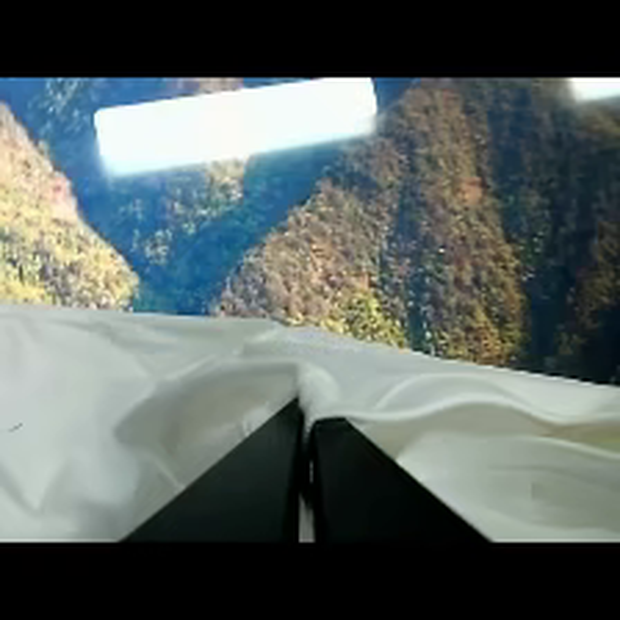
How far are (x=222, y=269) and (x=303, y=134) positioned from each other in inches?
4.61

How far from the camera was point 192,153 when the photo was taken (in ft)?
1.49

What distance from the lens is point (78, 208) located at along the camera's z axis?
1.410 feet

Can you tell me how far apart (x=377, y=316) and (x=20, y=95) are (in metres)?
0.28

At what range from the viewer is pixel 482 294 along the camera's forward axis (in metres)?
0.49

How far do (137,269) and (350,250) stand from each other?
14.8 centimetres

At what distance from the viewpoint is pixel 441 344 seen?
48.0cm

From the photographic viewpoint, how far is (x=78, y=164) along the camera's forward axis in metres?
0.43

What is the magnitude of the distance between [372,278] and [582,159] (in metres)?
0.21

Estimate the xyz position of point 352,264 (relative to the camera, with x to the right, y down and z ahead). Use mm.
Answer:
(45, -40, 471)

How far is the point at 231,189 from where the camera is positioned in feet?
1.50

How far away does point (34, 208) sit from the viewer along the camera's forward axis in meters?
0.42

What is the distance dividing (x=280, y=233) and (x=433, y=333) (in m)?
0.13

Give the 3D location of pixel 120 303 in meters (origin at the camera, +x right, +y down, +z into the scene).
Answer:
(-0.109, -0.011, 0.430)

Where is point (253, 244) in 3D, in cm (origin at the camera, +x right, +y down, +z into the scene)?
(-2.4, -5.2, 45.6)

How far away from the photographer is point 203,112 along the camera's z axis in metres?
0.46

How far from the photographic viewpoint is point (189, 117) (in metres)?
0.46

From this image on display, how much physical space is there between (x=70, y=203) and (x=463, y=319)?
0.28 m
